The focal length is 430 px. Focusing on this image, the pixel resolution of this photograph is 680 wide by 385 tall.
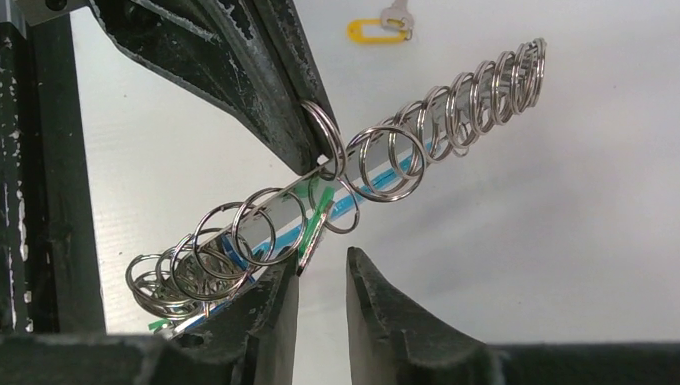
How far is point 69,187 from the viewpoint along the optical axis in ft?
0.949

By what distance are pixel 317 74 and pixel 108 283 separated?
229 millimetres

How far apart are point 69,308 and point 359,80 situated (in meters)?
0.256

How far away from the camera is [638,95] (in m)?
0.360

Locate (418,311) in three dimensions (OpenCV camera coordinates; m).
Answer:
(0.017, 0.025, 0.090)

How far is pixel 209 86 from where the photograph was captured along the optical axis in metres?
0.125

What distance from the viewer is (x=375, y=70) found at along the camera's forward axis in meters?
0.340

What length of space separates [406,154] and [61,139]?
27.7cm

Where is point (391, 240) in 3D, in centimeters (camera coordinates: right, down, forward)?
(3.5, 3.3, 29.6)

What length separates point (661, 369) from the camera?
3.3cm

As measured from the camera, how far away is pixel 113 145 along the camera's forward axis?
296mm

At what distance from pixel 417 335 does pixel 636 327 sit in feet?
0.973

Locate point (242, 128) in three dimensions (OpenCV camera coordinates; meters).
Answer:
(-0.071, -0.046, 0.311)

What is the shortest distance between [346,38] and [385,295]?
28.8cm

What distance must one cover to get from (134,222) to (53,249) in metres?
0.056

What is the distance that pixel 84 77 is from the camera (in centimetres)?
31.0

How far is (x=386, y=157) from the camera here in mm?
127

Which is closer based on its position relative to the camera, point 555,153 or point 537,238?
point 537,238

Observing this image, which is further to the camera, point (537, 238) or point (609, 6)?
point (609, 6)

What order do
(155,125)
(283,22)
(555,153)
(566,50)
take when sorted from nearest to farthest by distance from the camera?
(283,22) → (155,125) → (555,153) → (566,50)

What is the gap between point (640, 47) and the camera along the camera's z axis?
1.237ft

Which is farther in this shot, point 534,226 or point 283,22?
point 534,226

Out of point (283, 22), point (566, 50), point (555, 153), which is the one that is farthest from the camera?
point (566, 50)
